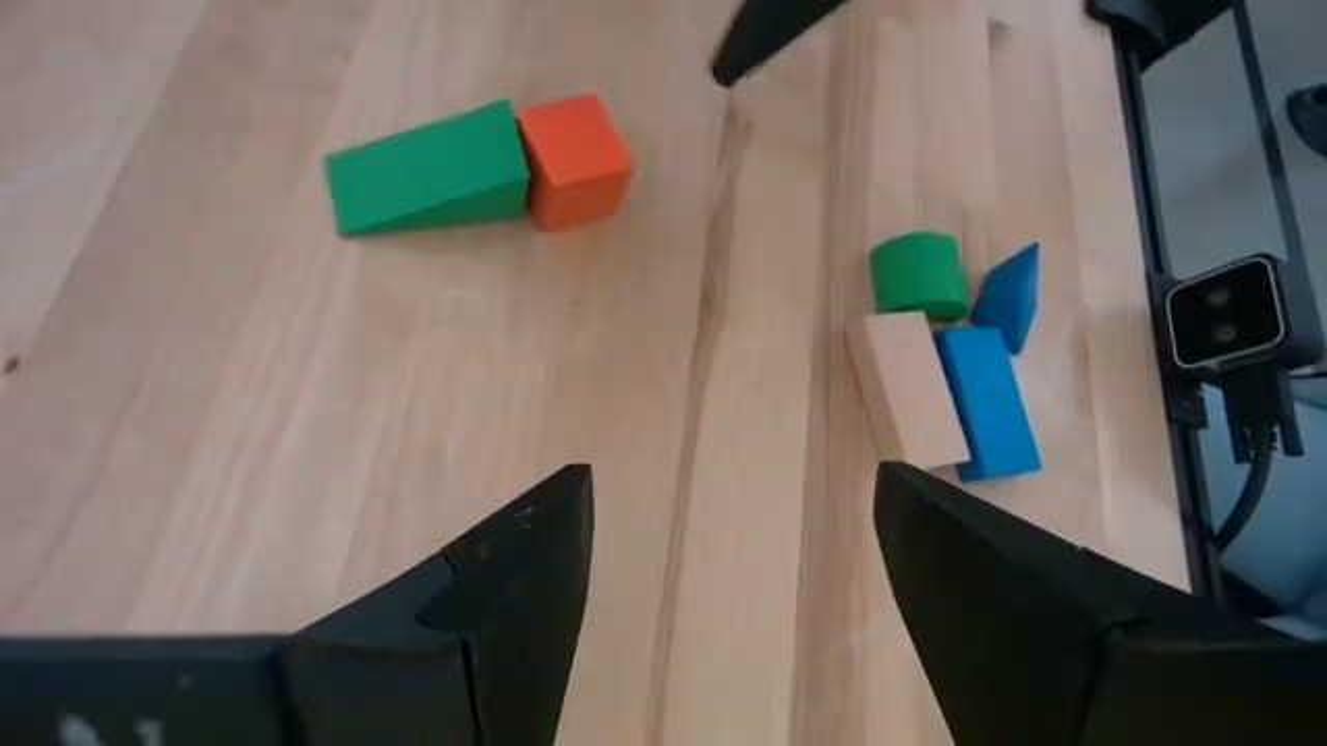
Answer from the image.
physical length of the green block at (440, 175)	63 millimetres
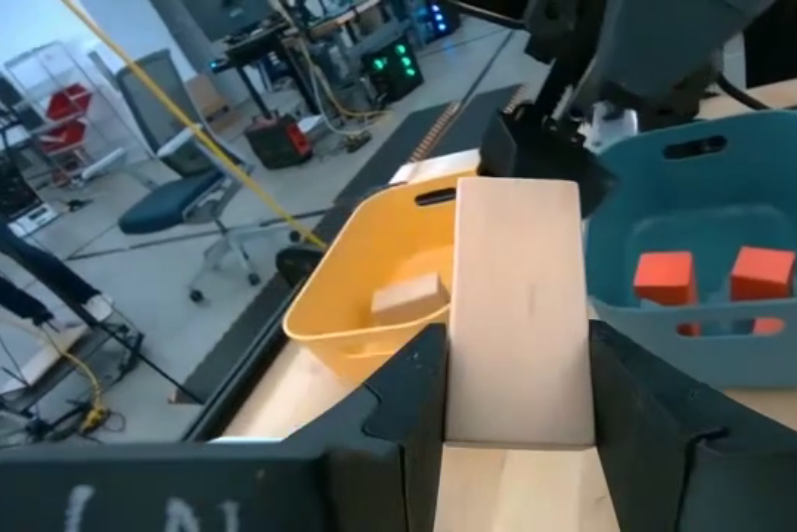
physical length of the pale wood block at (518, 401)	56 millimetres
